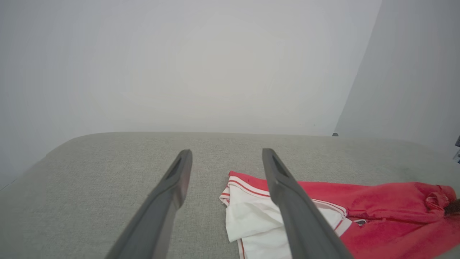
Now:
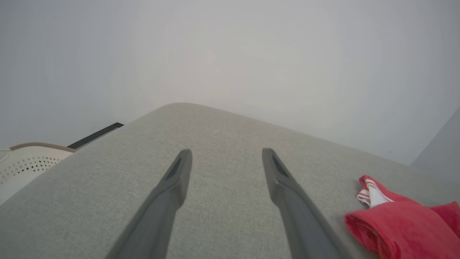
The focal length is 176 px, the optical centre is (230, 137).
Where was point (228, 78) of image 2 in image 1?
[137, 92]
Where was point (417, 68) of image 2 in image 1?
[315, 44]
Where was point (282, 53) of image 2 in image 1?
[188, 53]
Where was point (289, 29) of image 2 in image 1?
[187, 27]
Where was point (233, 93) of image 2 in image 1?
[150, 107]
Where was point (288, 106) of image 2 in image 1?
[212, 107]
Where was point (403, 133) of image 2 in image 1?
[320, 105]
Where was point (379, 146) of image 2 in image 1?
[304, 123]
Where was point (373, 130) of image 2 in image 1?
[295, 110]
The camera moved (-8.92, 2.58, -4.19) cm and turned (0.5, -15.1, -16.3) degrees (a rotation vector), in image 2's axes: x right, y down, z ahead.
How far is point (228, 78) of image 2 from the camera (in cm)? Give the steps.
Match in image 1: (137, 92)
Lens distortion: small
With the camera's turn undone = (137, 92) rotated by (-0.5, 15.1, 16.3) degrees = (204, 81)
Shift in x = 204 - 228 = -24 px
Pixels from centre = 204 - 230 = -26 px
Depth = (focal length · move right - pixels from centre · move ahead) / shift = (176 · (-8.92) - (-26) · (-4.19)) / (-24) = (-1569.92 - 108.94) / (-24) = -1678.86 / (-24) = 70.0 cm
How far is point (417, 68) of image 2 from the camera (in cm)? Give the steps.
Match in image 1: (315, 44)
Lens distortion: too large to triangulate
Depth by eye ≈ 52.9 cm
